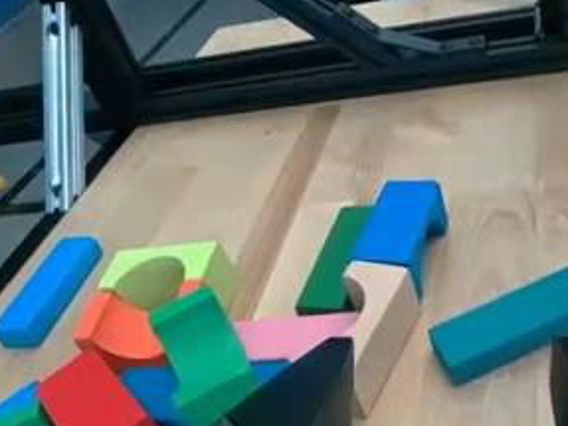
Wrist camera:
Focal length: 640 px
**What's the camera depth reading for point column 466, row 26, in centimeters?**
approx. 46.7 cm

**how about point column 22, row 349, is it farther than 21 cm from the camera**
yes

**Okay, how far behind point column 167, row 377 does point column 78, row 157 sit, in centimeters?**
approx. 20.6 cm

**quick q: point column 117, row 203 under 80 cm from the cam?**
yes

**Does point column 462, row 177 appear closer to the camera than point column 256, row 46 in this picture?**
yes

